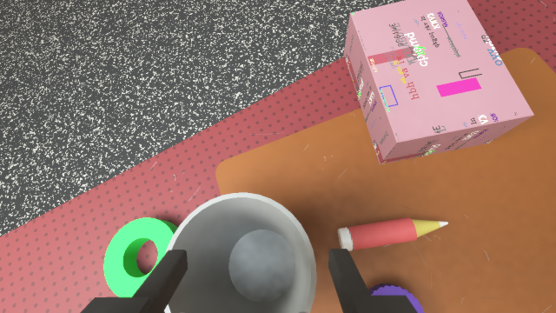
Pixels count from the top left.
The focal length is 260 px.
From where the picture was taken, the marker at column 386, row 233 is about 20.6 centimeters away.
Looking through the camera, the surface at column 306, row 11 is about 135.8 centimeters away.
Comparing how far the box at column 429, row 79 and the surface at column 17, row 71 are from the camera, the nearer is the box at column 429, row 79.
